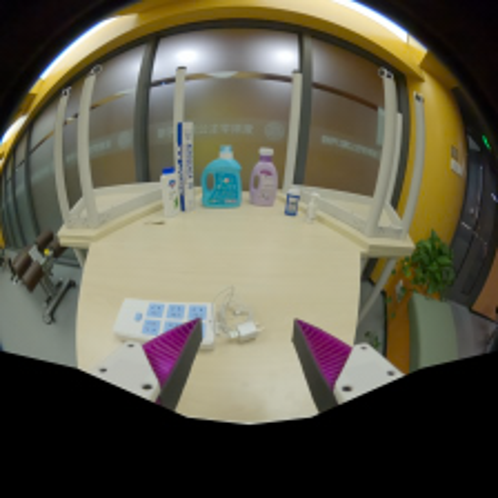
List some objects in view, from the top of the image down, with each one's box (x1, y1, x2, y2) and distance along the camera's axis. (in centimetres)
1. blue and white box: [176, 122, 196, 211], 71.7 cm
2. blue detergent bottle: [202, 145, 242, 209], 83.6 cm
3. purple detergent bottle: [251, 149, 278, 207], 87.4 cm
4. small white bottle: [160, 167, 180, 218], 68.1 cm
5. small blue bottle: [285, 187, 300, 216], 78.7 cm
6. small white bottle: [307, 191, 320, 222], 76.0 cm
7. white charger with cable: [213, 287, 262, 342], 39.3 cm
8. white power strip: [113, 298, 213, 349], 30.7 cm

